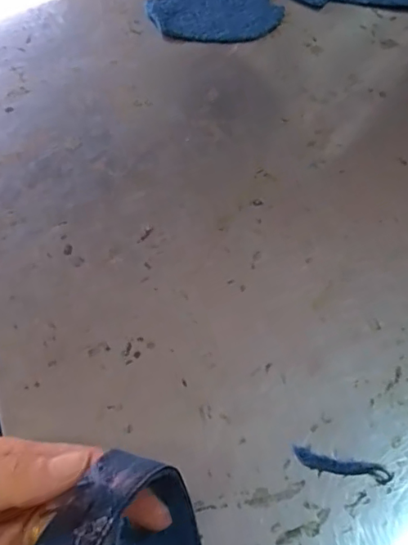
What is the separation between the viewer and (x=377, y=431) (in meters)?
0.28

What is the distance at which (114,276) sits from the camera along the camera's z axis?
0.33m

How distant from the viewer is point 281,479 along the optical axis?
26.9 centimetres

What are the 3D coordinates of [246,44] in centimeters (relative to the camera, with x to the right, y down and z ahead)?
(3.8, -20.4, 44.2)

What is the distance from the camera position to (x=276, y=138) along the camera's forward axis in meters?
0.38

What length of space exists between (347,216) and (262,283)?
0.247ft

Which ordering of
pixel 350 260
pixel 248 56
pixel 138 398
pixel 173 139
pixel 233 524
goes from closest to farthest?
pixel 233 524 → pixel 138 398 → pixel 350 260 → pixel 173 139 → pixel 248 56

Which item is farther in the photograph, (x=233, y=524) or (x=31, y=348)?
(x=31, y=348)

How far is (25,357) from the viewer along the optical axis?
309 mm

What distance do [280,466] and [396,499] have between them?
0.05m

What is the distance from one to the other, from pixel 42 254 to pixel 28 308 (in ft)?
0.12

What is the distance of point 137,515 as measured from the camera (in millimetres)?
228

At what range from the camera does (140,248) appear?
1.116ft

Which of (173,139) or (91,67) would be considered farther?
(91,67)

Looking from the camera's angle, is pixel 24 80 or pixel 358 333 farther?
pixel 24 80

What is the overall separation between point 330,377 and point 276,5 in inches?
14.06

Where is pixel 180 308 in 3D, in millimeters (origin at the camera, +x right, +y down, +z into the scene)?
(-14, 20, 316)

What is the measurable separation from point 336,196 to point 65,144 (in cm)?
20.7

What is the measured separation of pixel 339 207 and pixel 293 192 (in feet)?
0.11

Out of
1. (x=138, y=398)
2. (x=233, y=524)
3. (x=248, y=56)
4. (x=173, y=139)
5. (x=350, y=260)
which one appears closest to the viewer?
(x=233, y=524)

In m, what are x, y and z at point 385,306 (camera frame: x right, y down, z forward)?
(0.105, 0.018, 0.309)

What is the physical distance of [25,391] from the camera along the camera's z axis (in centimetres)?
29.7

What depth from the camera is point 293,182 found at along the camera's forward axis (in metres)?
0.36
